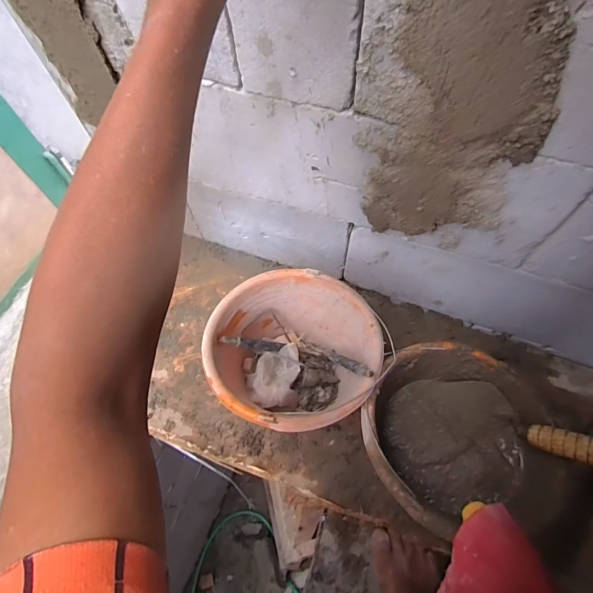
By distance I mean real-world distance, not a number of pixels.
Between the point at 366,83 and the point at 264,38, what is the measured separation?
0.390 feet

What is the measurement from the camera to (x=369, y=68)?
15.36 inches

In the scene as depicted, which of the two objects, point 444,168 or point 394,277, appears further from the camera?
point 394,277

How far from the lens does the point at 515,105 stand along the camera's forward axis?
36.0 cm

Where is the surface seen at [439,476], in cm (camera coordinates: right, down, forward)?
(20.6, 26.0, 54.6)

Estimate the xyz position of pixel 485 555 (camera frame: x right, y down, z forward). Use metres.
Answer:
(0.141, 0.193, 0.283)

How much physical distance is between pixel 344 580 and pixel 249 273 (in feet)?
1.875

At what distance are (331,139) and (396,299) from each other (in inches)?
15.81

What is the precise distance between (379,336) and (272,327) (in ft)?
0.700

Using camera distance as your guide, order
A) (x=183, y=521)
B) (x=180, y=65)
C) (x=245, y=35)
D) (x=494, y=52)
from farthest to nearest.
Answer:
(x=183, y=521) → (x=245, y=35) → (x=494, y=52) → (x=180, y=65)

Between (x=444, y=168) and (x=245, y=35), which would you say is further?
(x=444, y=168)

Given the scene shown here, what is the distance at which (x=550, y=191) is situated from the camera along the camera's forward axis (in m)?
0.445

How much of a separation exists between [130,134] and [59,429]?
0.149 meters

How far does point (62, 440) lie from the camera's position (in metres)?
0.173

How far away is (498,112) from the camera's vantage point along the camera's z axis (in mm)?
371

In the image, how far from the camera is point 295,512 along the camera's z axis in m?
1.038

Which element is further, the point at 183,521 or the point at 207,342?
the point at 183,521

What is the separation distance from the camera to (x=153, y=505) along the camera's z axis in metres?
0.190

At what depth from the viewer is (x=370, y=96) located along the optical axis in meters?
0.416

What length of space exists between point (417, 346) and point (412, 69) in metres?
0.358

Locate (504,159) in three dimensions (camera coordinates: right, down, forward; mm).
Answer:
(229, -151, 418)

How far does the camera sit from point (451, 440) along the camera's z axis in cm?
56.7

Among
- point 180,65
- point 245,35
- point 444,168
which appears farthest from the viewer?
point 444,168
